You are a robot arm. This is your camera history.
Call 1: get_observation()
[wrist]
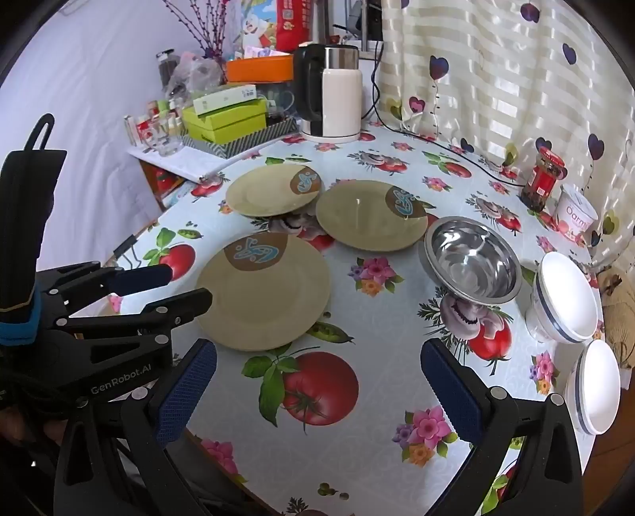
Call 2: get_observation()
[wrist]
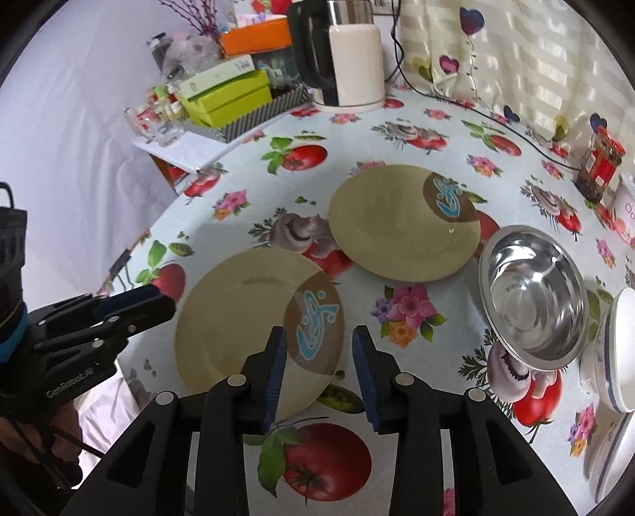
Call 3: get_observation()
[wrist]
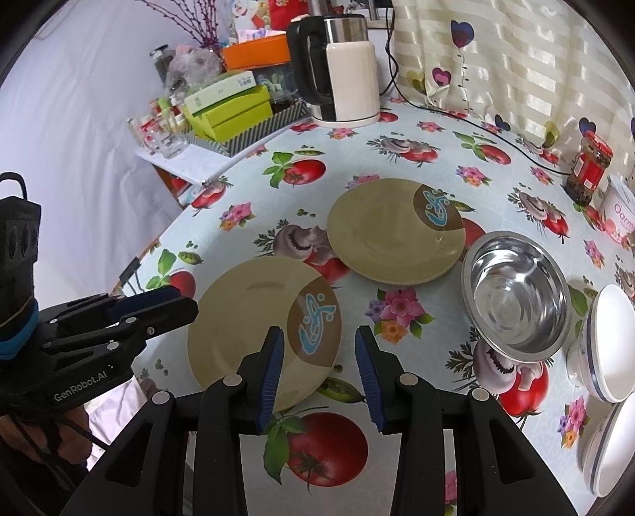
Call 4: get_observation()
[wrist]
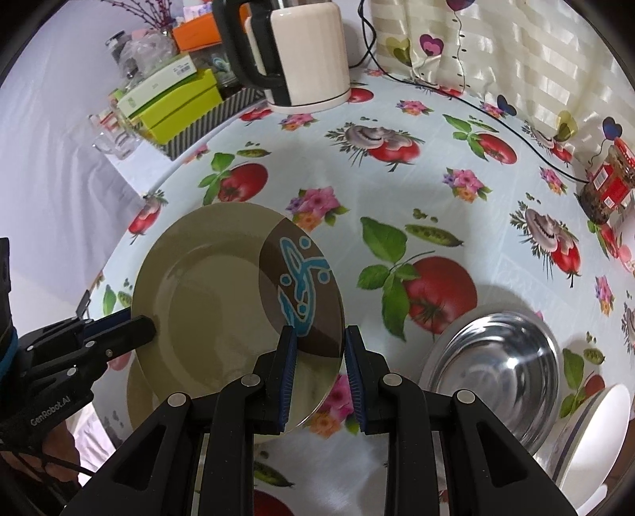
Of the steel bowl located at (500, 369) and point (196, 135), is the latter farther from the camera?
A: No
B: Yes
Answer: B
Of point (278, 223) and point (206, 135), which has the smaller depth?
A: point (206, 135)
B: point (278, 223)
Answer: B
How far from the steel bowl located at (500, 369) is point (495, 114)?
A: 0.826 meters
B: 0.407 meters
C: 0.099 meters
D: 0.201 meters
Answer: B
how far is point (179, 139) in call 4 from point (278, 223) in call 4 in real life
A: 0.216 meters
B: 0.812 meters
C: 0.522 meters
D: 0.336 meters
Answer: D
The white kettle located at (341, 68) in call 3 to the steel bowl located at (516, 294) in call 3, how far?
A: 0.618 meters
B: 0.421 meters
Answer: B
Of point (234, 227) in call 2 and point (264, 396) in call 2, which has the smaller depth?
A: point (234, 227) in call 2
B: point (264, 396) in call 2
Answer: B
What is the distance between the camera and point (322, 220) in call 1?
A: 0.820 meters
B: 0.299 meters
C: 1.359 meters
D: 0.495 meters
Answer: B
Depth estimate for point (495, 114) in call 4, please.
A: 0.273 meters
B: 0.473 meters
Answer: A
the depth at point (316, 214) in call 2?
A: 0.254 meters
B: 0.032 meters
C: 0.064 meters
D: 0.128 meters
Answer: A
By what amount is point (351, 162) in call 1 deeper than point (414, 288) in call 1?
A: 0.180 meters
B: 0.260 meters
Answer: A
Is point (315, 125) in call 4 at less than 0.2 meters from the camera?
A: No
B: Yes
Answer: A
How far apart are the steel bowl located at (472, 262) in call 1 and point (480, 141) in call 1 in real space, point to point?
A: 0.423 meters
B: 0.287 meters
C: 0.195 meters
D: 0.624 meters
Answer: A
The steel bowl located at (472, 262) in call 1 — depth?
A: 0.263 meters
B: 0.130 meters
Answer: A
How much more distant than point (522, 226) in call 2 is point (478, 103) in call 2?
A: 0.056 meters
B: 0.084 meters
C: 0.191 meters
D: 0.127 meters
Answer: C
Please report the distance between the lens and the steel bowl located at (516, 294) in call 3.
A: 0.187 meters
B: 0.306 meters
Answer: A
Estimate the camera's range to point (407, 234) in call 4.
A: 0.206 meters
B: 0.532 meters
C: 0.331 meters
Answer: A
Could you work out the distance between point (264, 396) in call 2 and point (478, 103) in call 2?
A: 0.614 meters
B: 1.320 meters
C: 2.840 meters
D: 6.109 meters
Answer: A
